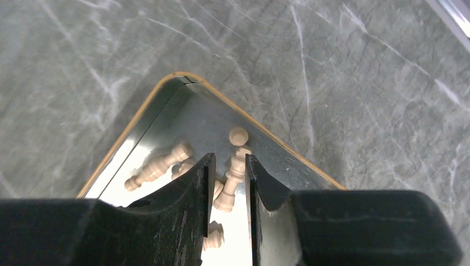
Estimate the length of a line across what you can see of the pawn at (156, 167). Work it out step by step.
Physical size ≈ 6.1 cm
Endpoints: (126, 188), (189, 146)
Apparent size = √((189 - 126)² + (188 - 146)²) = 76 px
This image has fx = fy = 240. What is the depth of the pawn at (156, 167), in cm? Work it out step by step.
Depth = focal length · physical size / apparent size = 240 · 6.1 / 76 = 19.3 cm
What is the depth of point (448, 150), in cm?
22.5
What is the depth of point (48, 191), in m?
0.208
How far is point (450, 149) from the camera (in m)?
0.225
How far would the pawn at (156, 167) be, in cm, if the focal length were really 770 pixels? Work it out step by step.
Depth = focal length · physical size / apparent size = 770 · 6.1 / 76 = 61.8 cm
